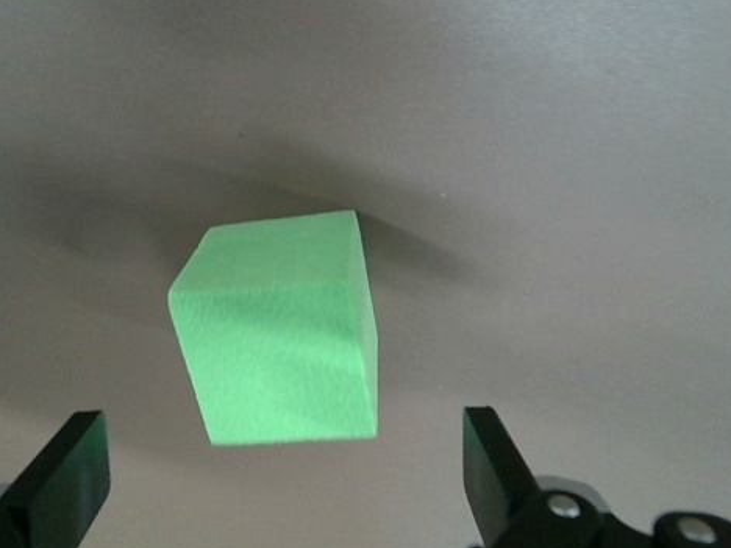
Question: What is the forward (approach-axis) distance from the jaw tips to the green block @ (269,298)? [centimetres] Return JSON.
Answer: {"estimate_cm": 2.7}

